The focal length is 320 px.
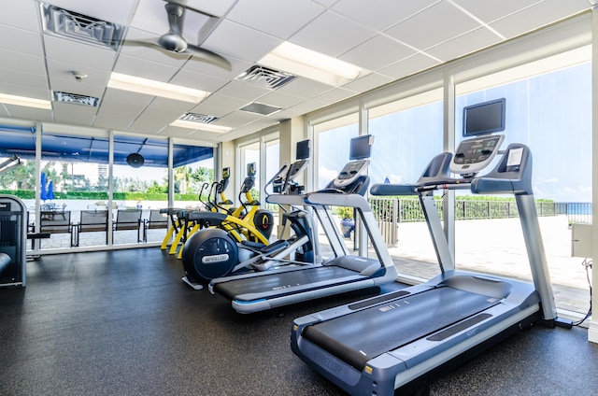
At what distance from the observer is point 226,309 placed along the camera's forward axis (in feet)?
10.9

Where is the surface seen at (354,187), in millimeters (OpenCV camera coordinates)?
(666, -129, 3875)

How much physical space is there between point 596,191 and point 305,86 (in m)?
3.35

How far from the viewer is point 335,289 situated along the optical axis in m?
3.39

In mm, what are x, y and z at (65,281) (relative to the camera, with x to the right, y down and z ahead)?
(-3126, 1121, 4340)

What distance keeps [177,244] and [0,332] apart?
3881 mm

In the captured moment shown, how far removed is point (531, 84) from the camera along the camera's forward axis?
3.60 m

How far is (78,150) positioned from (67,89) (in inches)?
118

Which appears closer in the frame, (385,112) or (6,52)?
(6,52)

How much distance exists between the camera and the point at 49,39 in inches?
124

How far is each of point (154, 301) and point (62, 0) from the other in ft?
9.46

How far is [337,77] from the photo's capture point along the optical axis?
4402 mm

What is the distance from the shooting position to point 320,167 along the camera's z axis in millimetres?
6242

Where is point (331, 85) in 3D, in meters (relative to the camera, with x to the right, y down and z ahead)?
(0.45, -1.56, 4.48)

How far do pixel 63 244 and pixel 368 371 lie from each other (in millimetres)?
7687

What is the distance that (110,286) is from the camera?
13.5 ft

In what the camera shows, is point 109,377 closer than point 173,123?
Yes

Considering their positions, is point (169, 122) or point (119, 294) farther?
point (169, 122)

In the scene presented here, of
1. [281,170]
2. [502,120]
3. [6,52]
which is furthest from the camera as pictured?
[281,170]

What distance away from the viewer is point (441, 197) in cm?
427

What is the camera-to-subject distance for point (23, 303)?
3.44 m

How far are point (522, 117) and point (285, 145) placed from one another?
3.93 m

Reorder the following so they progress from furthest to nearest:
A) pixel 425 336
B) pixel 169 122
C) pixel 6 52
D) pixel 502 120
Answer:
pixel 169 122, pixel 6 52, pixel 502 120, pixel 425 336
